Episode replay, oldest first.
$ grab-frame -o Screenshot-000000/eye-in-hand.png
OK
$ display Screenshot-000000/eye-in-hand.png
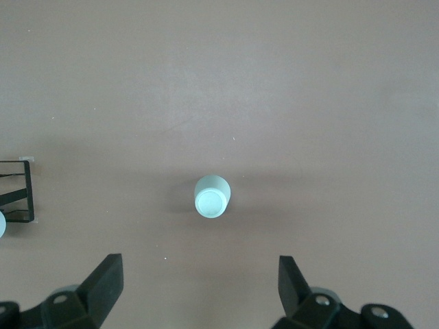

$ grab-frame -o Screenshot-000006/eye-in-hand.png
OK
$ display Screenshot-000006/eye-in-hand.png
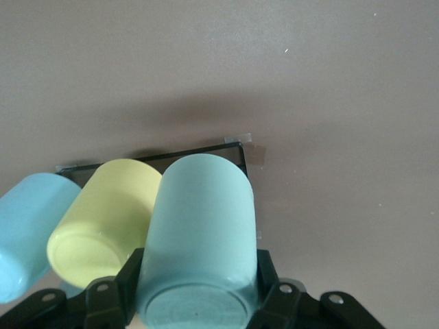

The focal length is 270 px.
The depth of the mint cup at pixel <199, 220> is 13.1 cm.
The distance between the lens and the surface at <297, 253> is 35.2 cm.
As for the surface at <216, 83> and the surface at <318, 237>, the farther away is the surface at <318, 237>.
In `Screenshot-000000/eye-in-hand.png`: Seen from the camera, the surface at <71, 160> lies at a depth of 54.6 cm.
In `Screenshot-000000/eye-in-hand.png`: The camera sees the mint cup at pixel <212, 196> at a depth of 47.0 cm.
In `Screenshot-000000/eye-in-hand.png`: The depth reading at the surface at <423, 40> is 51.2 cm.
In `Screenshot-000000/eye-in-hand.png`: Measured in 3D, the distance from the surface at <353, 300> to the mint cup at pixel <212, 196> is 41.4 cm.
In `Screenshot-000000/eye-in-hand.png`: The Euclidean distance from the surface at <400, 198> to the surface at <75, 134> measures 68.8 cm.
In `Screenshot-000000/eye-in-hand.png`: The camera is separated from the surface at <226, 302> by 58.8 cm.
